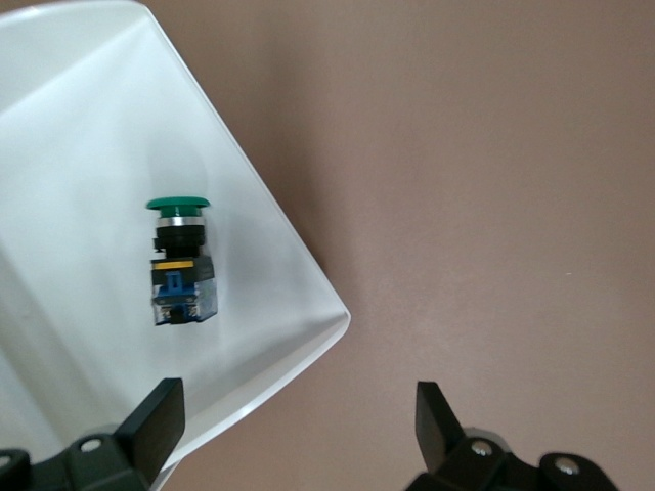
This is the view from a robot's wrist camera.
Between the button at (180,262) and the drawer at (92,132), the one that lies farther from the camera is the drawer.
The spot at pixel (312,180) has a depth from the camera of 34.6 cm.
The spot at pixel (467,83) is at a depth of 34.1 cm.
